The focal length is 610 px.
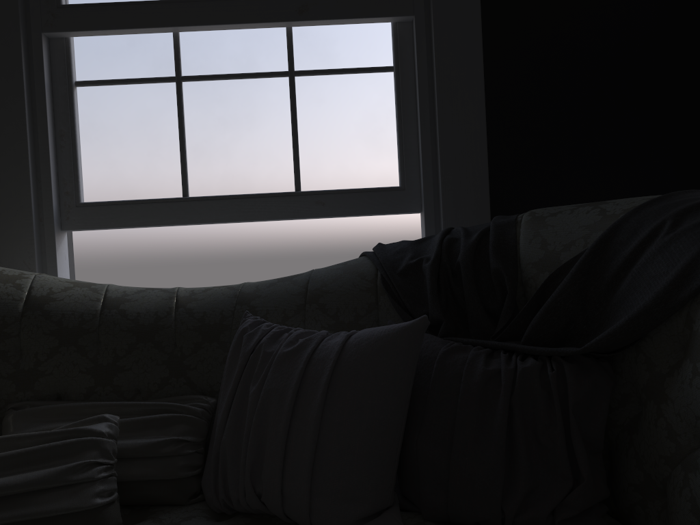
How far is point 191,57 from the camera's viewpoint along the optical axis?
230 centimetres

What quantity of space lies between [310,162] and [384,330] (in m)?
1.13

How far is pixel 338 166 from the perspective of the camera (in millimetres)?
2320

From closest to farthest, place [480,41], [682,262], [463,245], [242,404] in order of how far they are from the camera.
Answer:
1. [682,262]
2. [242,404]
3. [463,245]
4. [480,41]

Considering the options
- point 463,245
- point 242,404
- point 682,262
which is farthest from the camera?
point 463,245

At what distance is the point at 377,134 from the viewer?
7.61 ft

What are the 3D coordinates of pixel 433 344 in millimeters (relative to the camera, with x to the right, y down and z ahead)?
(199, 167, 1444)

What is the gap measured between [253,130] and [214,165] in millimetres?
201

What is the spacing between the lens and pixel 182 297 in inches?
70.4

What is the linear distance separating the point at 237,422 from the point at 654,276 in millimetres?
956

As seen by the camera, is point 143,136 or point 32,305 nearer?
point 32,305

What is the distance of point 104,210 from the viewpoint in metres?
2.28

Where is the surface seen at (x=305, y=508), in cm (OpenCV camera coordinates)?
(-9, 48, 123)

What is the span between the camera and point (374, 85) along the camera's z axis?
91.2 inches

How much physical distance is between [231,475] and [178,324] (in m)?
0.52

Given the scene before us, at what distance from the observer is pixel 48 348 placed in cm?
165

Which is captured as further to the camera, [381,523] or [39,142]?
[39,142]

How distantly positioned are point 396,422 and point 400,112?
4.47 feet

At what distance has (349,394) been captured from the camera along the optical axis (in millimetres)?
1292

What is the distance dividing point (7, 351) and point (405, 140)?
4.90ft

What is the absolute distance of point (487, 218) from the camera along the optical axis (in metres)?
2.23

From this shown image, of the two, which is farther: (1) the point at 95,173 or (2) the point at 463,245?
(1) the point at 95,173

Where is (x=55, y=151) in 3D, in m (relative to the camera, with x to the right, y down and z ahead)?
(-1.10, -0.46, 2.26)
